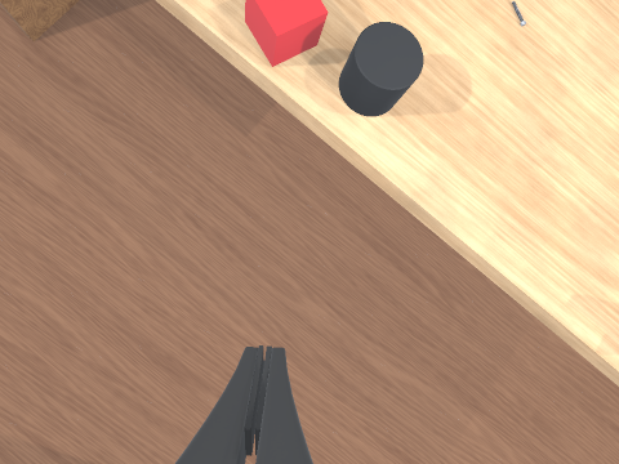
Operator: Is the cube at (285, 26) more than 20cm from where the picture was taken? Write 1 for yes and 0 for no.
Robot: 1
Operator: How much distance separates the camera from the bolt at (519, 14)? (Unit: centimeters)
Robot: 38.4cm
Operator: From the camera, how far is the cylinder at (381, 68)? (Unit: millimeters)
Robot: 301mm
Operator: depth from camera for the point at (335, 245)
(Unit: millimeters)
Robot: 989mm
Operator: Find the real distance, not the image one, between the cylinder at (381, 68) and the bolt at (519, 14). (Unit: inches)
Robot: 7.2in
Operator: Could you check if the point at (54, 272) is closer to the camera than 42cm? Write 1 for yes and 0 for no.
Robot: 0
